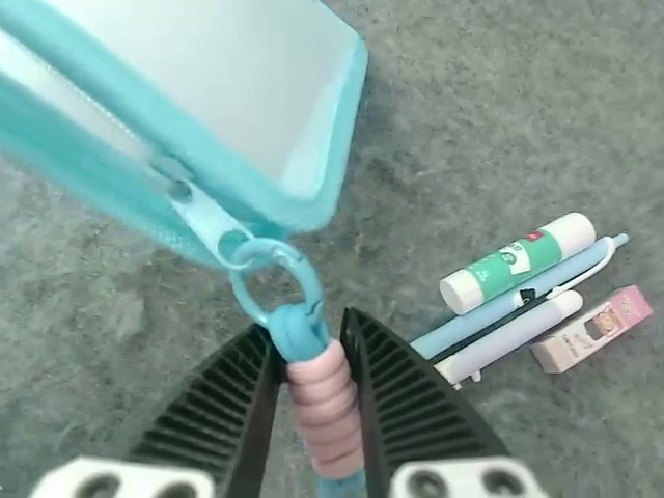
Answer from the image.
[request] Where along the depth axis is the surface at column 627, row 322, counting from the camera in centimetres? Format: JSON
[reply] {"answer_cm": 23.2}
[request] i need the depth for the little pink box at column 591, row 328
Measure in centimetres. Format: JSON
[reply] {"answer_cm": 22.8}
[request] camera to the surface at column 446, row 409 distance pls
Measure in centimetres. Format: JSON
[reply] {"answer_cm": 9.3}
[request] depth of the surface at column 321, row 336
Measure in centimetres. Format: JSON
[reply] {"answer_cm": 11.8}
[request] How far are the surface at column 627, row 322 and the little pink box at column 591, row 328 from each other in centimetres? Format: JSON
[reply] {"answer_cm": 2.0}
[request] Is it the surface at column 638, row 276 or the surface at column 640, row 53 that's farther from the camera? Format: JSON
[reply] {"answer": "surface at column 640, row 53"}
